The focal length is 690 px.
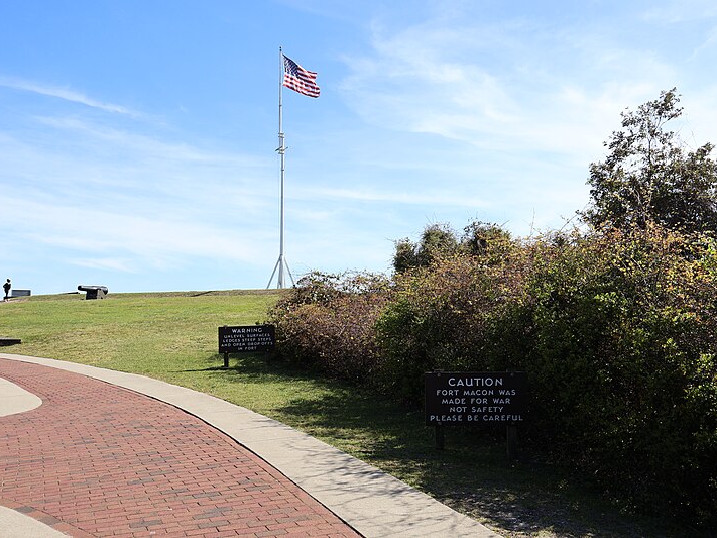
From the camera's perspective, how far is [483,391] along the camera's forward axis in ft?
26.1

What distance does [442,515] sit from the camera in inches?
228

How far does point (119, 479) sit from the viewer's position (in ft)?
22.9

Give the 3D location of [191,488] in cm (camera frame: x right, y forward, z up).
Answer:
(-161, 664, -211)

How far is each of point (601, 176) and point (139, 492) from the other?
1790 centimetres

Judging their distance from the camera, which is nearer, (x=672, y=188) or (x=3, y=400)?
(x=3, y=400)

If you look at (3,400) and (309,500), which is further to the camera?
(3,400)

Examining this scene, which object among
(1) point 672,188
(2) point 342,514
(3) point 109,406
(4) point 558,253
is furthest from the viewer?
(1) point 672,188

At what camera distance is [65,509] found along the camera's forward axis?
6.04 metres

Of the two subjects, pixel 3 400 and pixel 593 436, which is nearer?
pixel 593 436

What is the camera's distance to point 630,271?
742cm

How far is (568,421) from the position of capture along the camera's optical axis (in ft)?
24.2

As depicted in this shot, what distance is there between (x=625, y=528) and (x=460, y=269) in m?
5.82

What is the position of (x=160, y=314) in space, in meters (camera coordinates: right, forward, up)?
(-8.82, 30.85, -2.03)

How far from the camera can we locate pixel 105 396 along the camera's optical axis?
507 inches

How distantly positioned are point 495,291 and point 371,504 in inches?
158

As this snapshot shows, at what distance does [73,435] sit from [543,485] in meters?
6.16

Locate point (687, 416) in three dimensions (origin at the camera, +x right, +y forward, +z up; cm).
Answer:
(289, 595, -129)

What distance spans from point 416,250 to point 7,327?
61.0 feet

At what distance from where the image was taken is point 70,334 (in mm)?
25264

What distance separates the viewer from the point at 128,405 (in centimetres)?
1179

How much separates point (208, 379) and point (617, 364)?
10639 millimetres

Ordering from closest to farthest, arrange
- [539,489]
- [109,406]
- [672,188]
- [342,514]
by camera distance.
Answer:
[342,514] → [539,489] → [109,406] → [672,188]
